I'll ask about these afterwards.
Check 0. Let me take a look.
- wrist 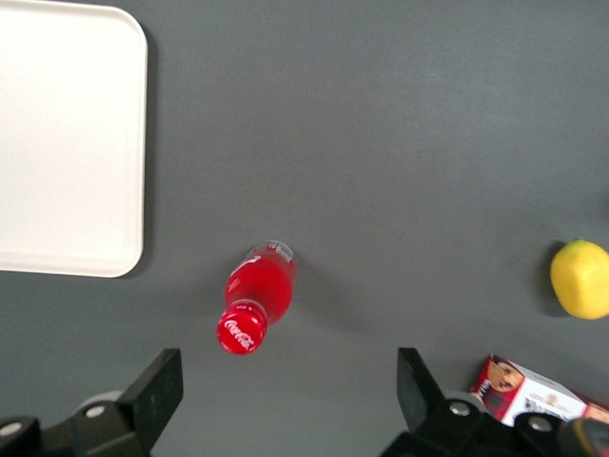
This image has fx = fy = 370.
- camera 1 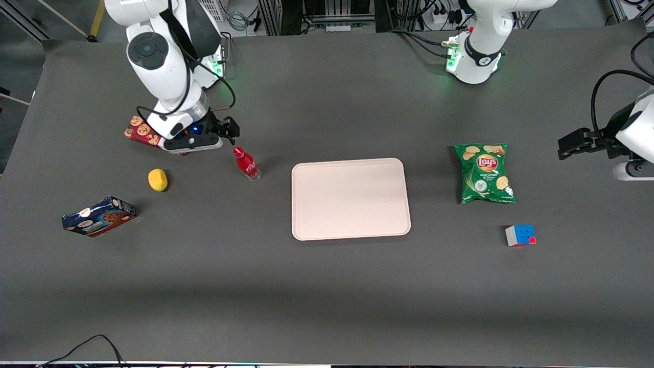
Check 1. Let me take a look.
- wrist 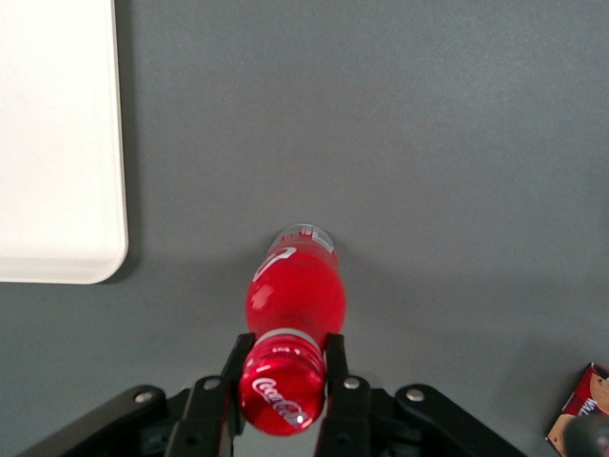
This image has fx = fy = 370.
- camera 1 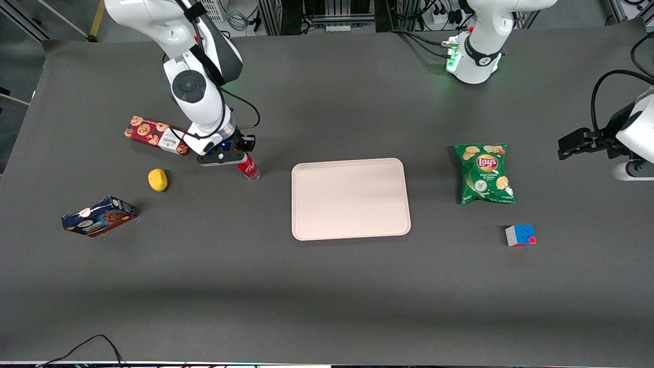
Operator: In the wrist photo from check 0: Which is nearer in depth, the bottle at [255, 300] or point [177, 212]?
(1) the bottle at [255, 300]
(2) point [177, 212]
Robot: 1
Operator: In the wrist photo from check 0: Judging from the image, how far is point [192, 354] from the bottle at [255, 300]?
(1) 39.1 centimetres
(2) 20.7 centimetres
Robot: 2
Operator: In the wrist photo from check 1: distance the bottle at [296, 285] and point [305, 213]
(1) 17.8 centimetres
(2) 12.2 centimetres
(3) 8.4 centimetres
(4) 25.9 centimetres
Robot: 2
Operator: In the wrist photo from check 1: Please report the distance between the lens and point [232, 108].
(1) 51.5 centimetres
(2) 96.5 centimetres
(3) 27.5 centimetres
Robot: 3
